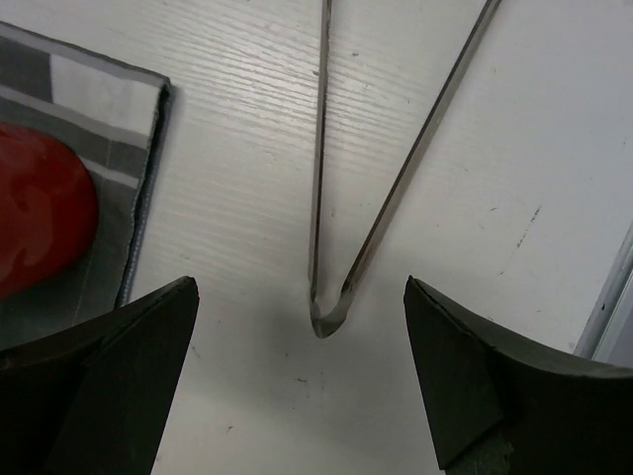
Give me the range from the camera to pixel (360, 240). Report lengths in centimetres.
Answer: The camera is 21.7 cm from pixel (360, 240).
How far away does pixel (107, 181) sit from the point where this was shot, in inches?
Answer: The camera is 8.1 in from pixel (107, 181).
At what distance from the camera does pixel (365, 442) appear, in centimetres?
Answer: Its depth is about 23.9 cm.
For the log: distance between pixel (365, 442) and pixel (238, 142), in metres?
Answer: The distance is about 0.195 m.
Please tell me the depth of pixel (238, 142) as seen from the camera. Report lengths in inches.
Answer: The camera is 8.2 in from pixel (238, 142).
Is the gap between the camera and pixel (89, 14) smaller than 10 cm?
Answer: No
